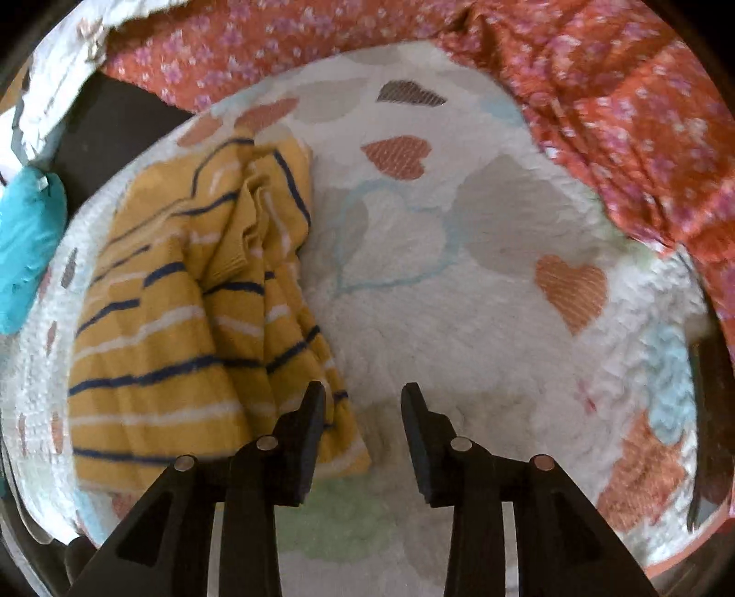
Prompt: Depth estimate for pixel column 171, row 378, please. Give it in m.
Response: 0.101

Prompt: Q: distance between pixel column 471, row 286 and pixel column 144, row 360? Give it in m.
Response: 0.186

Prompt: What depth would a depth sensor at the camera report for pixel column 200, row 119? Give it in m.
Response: 0.313

